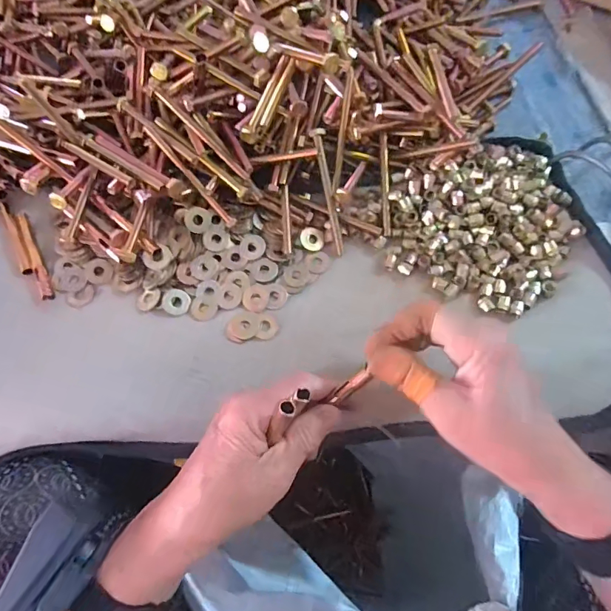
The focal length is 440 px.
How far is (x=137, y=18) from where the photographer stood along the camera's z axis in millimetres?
442

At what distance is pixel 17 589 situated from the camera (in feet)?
0.764

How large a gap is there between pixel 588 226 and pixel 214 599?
0.404 metres

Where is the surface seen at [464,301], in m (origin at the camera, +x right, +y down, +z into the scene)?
(0.125, -0.003, 0.349)

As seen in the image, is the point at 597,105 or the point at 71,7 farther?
the point at 71,7

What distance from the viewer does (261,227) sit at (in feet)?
1.268

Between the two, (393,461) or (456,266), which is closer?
(456,266)

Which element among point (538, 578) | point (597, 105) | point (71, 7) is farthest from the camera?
point (71, 7)

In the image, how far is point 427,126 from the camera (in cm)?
37.1

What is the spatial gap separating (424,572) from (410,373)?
54.9 cm

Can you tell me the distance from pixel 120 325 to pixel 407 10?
1.343 feet

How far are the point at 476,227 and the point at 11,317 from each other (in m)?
0.378

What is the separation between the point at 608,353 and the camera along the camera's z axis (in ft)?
1.047

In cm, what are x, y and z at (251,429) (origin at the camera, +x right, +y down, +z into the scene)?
(-3.1, 7.1, 25.3)

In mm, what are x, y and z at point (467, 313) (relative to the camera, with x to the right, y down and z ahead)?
(127, 6, 347)

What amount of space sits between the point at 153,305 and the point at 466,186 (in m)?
0.271

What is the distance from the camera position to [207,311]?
0.353m

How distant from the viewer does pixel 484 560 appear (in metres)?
0.354

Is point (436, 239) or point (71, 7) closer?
point (436, 239)

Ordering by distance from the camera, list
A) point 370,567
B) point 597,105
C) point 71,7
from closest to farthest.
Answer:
point 597,105
point 71,7
point 370,567

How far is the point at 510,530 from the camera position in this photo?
1.190 ft

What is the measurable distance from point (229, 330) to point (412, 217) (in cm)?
17.6

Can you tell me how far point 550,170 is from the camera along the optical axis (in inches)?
15.10
